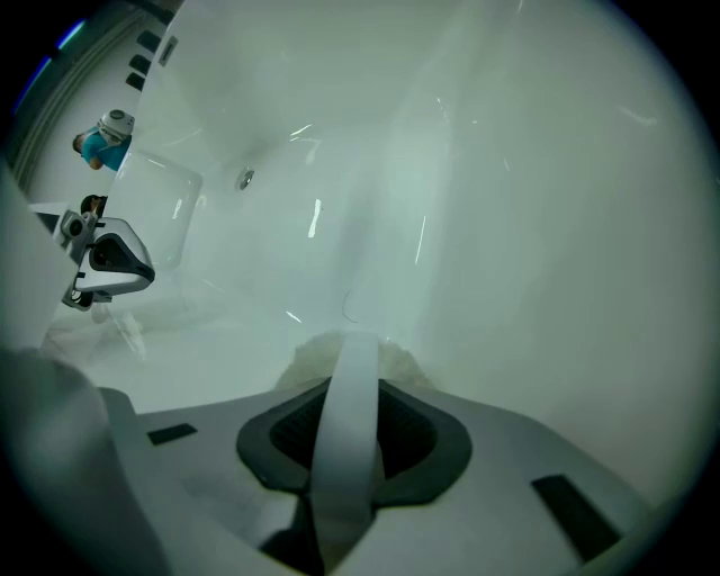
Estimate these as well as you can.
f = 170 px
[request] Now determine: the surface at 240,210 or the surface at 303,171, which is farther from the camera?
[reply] surface at 240,210
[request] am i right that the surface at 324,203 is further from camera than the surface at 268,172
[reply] no
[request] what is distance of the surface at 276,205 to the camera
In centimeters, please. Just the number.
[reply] 34.7
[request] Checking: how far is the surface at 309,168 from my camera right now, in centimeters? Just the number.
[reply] 32.1
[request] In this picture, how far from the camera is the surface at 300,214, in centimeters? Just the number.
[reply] 30.8
